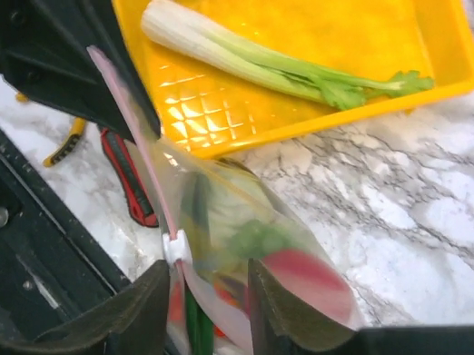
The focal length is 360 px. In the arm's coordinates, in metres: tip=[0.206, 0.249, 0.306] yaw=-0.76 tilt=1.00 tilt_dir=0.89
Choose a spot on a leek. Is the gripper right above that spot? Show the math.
Leek: at (173, 26)
Where the gripper would land: (250, 263)
Offset right in the picture ≈ -0.083 m
Offset up in the picture ≈ 0.281 m
Picture right, in the arm's axes = (cos(yaw), sin(yaw)) = (cos(-0.76), sin(-0.76)) = (0.725, -0.689)
Picture up, in the arm's axes = (-sin(yaw), cos(yaw)) = (0.689, 0.725)
Move = offset right × picture right + offset up × picture up = -0.083 × (0.725, -0.689) + 0.281 × (0.689, 0.725) = (0.133, 0.261) m
Goal = tip + move = (0.206, 0.249) + (0.133, 0.261) = (0.339, 0.510) m
Distance to move = √(0.133² + 0.261²) = 0.293 m
Lined up (within 0.02 m)? 0.293 ≥ 0.02, so no
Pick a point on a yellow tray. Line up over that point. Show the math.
Yellow tray: at (216, 113)
Where the gripper would land: (250, 263)
Offset right in the picture ≈ -0.039 m
Offset up in the picture ≈ 0.191 m
Picture right, in the arm's axes = (cos(yaw), sin(yaw)) = (cos(-0.76), sin(-0.76)) = (0.725, -0.689)
Picture up, in the arm's axes = (-sin(yaw), cos(yaw)) = (0.689, 0.725)
Move = offset right × picture right + offset up × picture up = -0.039 × (0.725, -0.689) + 0.191 × (0.689, 0.725) = (0.103, 0.165) m
Goal = tip + move = (0.206, 0.249) + (0.103, 0.165) = (0.309, 0.414) m
Distance to move = √(0.103² + 0.165²) = 0.195 m
Already lined up (within 0.02 m)? 0.195 ≥ 0.02, so no
